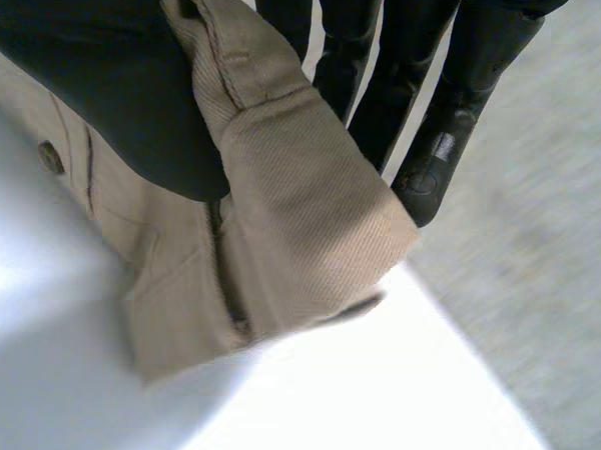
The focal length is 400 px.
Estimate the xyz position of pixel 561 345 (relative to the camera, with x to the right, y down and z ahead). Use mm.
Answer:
(340, 157, 521)

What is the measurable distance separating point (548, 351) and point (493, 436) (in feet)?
0.517

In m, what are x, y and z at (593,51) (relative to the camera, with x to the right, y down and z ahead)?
(0.341, -0.203, 0.460)

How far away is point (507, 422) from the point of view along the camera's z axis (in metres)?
0.493

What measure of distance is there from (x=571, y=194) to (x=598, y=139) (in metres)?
0.070

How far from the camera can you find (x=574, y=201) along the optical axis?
49.0 cm

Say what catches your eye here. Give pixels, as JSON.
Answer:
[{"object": "tan garment", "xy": [285, 210]}, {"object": "button", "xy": [50, 159]}]

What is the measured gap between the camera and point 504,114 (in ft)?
1.662

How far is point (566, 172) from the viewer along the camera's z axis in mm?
489

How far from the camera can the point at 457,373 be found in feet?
1.543

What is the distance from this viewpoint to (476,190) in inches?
21.04

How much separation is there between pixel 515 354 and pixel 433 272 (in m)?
0.152

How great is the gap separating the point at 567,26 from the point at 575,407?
0.480 m

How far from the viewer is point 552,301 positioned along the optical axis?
20.35 inches

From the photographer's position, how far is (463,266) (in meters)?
0.556
